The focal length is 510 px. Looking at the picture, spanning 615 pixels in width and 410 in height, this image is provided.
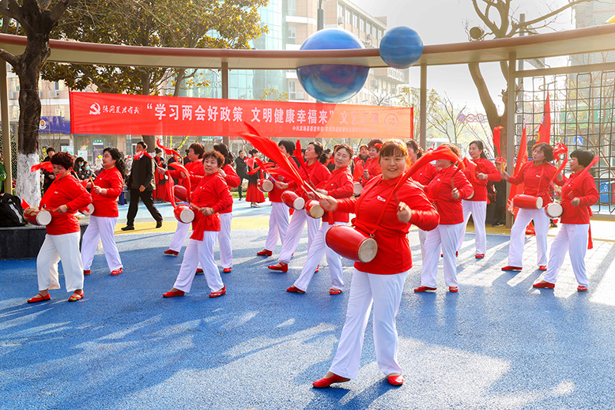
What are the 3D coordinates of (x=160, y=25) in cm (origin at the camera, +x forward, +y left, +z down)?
(1695, 493, -600)

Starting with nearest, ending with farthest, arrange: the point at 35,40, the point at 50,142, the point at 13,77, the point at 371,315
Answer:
1. the point at 371,315
2. the point at 35,40
3. the point at 50,142
4. the point at 13,77

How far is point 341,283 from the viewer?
6.14m

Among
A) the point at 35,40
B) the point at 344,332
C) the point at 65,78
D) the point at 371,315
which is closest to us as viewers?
the point at 344,332

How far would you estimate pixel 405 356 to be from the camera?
4.14 meters

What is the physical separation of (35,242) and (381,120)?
23.3 ft

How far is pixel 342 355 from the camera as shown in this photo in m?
3.52

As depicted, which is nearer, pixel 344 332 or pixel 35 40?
pixel 344 332

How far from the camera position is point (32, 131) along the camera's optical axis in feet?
28.3

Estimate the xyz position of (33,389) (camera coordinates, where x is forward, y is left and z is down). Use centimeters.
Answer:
(349, 188, 127)

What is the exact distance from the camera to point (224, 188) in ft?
19.5

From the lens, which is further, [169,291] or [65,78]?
[65,78]

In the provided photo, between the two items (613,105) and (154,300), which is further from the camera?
(613,105)

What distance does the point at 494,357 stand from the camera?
162 inches

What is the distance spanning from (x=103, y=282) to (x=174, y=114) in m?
4.54

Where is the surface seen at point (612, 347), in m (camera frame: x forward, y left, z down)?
(4.33, -2.60, 1.22)

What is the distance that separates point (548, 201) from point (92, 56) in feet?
29.2

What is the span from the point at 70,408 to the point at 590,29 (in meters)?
9.04

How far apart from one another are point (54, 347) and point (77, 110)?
6.38m

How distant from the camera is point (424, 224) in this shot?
11.1ft

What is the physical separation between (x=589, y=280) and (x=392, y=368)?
15.0ft

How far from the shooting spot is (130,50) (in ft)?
32.0

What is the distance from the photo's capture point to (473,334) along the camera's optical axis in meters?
4.66
